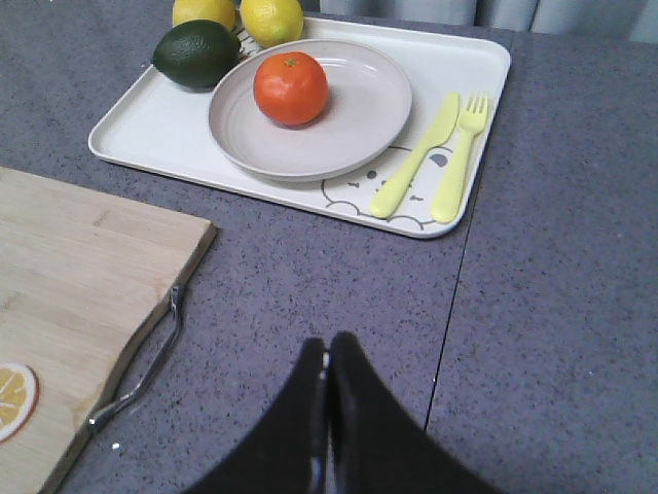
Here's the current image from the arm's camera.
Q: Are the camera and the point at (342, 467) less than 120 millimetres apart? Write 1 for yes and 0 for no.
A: 1
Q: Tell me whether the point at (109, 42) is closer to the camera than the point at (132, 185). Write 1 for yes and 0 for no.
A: 0
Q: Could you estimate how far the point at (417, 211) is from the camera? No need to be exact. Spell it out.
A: Four hundred twenty-seven millimetres
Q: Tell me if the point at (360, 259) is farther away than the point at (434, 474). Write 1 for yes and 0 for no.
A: 1
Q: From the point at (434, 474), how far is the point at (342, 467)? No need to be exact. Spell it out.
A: Twenty-three millimetres
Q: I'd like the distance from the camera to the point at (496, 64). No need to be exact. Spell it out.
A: Five hundred twenty-nine millimetres
